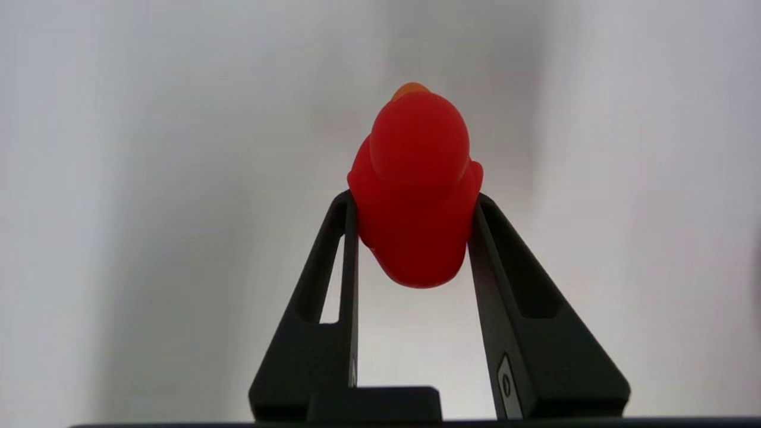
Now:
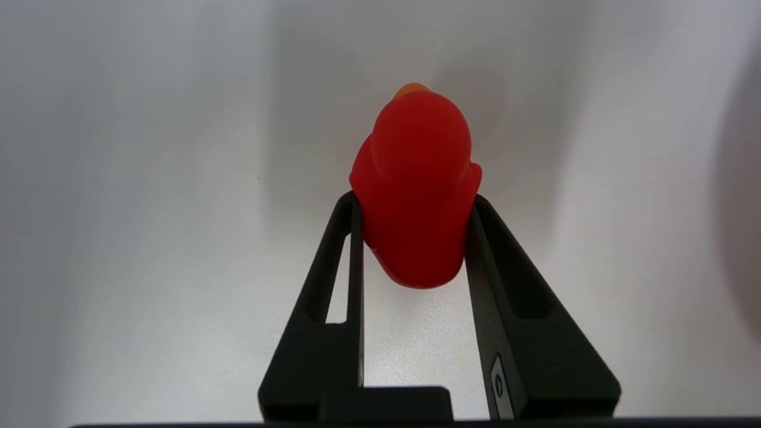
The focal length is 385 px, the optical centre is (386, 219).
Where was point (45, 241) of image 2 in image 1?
[231, 370]
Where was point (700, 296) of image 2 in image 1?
out of view
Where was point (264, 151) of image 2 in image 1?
[384, 299]
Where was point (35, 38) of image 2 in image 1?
[230, 231]
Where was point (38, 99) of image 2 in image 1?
[230, 271]
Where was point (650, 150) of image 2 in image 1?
[695, 280]
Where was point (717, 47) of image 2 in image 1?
[740, 196]
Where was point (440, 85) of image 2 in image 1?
hidden
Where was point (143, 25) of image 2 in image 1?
[298, 217]
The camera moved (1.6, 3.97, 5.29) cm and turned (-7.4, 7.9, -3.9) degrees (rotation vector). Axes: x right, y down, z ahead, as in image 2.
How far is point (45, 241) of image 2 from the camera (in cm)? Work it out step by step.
Same point in image 1: (231, 370)
Lens distortion: small
Without the rotation = (231, 370) rotated by (7.4, -7.9, 3.9) degrees = (164, 310)
Disparity in x = 164 − 45 = 119 px
Pixels from centre = 164 − 386 = -222 px
Depth = (focal length × move right − pixels from centre × move ahead) / disparity = (385 × 1.6 − (-222) × 5.29) / 119 = (616 − (-1174.38)) / 119 = 1790.38 / 119 = 15.0 cm
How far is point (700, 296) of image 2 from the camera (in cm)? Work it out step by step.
Same point in image 1: out of view, so can't triangulate
Depth by eye ≈ 15.3 cm
